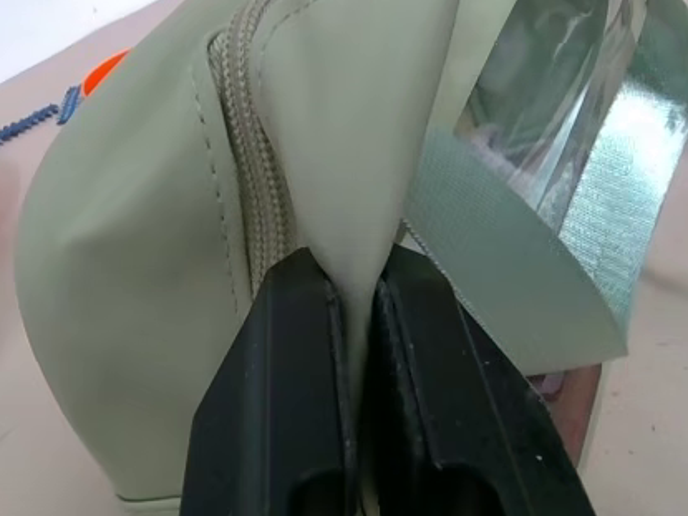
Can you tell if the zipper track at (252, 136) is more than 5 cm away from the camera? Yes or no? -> yes
